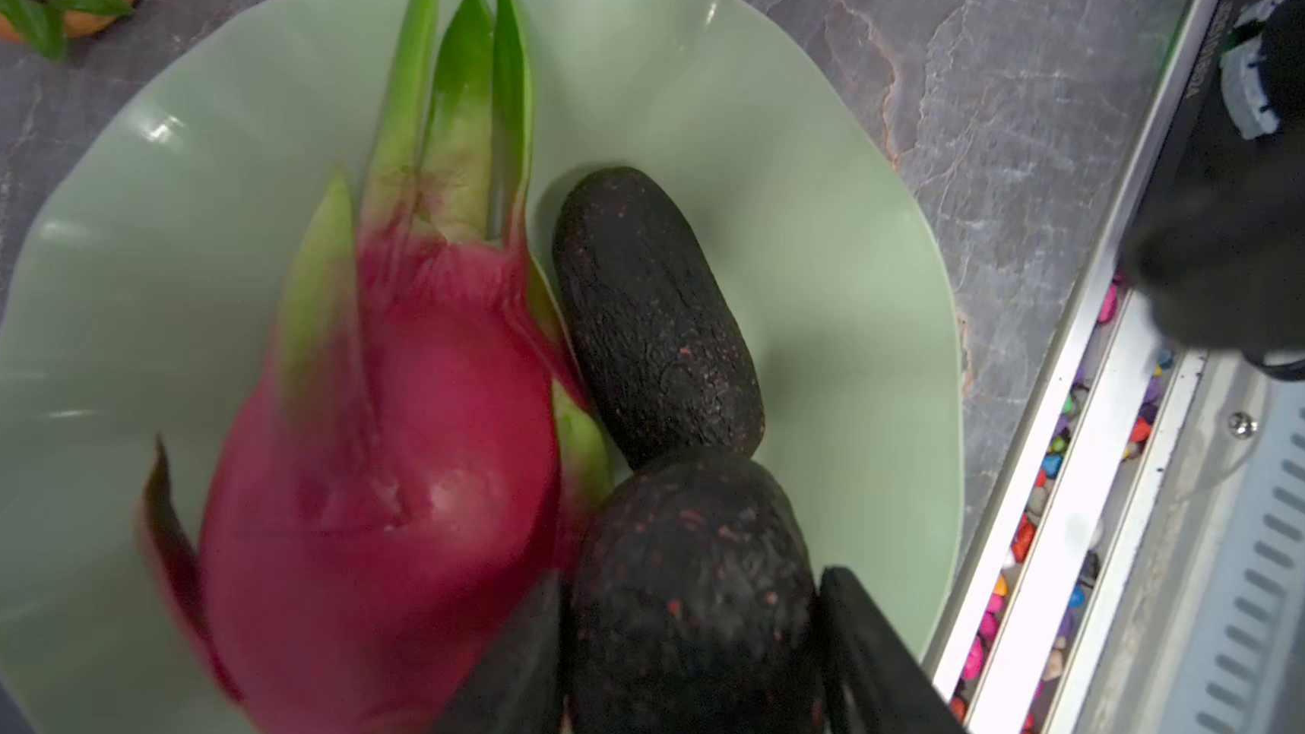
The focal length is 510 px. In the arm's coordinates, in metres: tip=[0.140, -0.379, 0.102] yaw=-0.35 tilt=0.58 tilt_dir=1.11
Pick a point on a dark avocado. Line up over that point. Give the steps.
Dark avocado: pixel (657, 321)
Spot straight below the gripper: (678, 608)
Gap right in the image ≈ -0.002 m
Gap up in the image ≈ 0.053 m
Image right, in the arm's axes = (cos(yaw), sin(yaw)) = (cos(-0.35), sin(-0.35)) = (0.939, -0.343)
Image up, in the arm's axes = (-sin(yaw), cos(yaw)) = (0.343, 0.939)
Move = gap right × image right + gap up × image up = -0.002 × (0.939, -0.343) + 0.053 × (0.343, 0.939) = (0.016, 0.050) m
Goal = tip + move = (0.140, -0.379) + (0.016, 0.050) = (0.156, -0.329) m
Length of the move = √(0.016² + 0.050²) = 0.052 m
Lined up before the move (within 0.02 m)? 0.052 ≥ 0.02, so no
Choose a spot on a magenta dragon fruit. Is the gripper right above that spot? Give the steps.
Magenta dragon fruit: pixel (388, 479)
Spot straight below the gripper: (678, 608)
Gap right in the image ≈ -0.052 m
Gap up in the image ≈ 0.023 m
Image right, in the arm's axes = (cos(yaw), sin(yaw)) = (cos(-0.35), sin(-0.35)) = (0.939, -0.343)
Image up, in the arm's axes = (-sin(yaw), cos(yaw)) = (0.343, 0.939)
Move = gap right × image right + gap up × image up = -0.052 × (0.939, -0.343) + 0.023 × (0.343, 0.939) = (-0.041, 0.039) m
Goal = tip + move = (0.140, -0.379) + (-0.041, 0.039) = (0.099, -0.340) m
Length of the move = √((-0.041)² + 0.039²) = 0.057 m
Lined up (within 0.02 m)? 0.057 ≥ 0.02, so no
